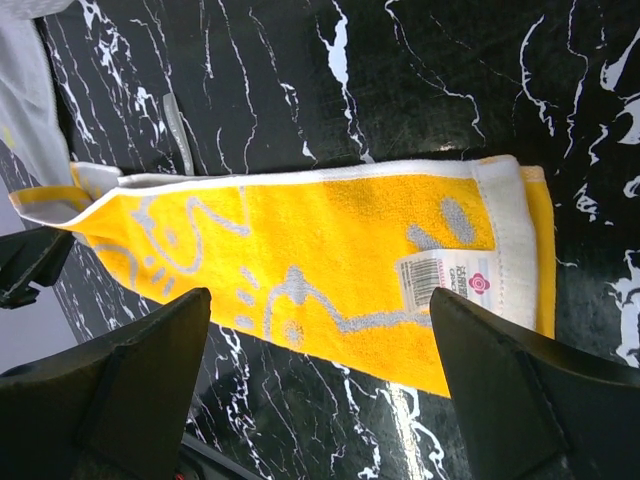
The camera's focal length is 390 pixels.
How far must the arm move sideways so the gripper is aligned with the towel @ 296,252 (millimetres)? left 15
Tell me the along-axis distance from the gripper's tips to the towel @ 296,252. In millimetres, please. 70
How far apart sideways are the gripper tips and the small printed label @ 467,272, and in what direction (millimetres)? right 66
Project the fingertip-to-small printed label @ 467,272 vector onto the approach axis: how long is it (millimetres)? 21
